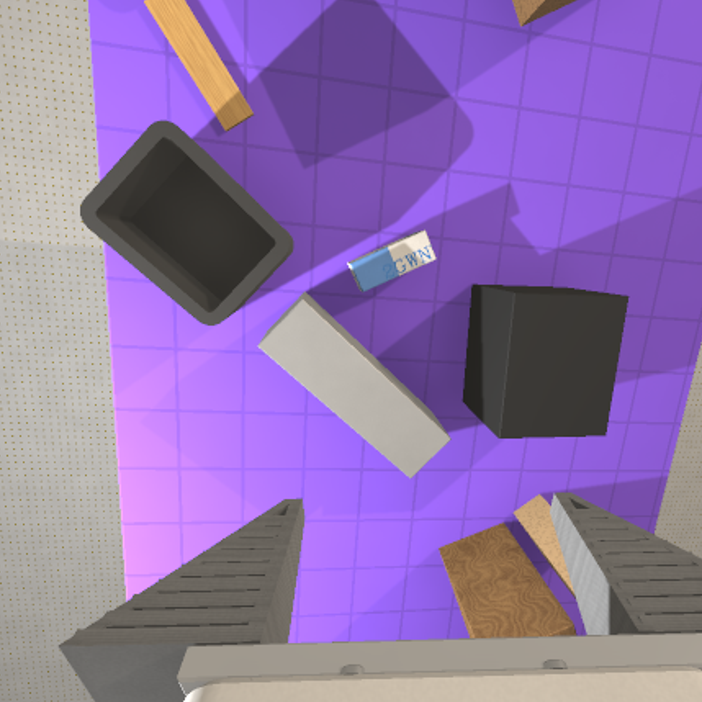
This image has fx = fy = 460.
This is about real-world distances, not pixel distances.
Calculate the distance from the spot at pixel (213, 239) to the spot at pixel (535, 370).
25.0 centimeters.
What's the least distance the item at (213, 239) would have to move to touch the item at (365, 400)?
2.6 centimeters.
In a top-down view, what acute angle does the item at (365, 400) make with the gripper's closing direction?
46°.
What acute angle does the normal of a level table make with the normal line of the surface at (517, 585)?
90°.
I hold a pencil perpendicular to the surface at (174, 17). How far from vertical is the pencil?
0°.
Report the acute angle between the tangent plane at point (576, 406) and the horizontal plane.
0°.
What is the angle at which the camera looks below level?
78°.
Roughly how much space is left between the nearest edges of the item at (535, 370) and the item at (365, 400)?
2.9 centimeters.
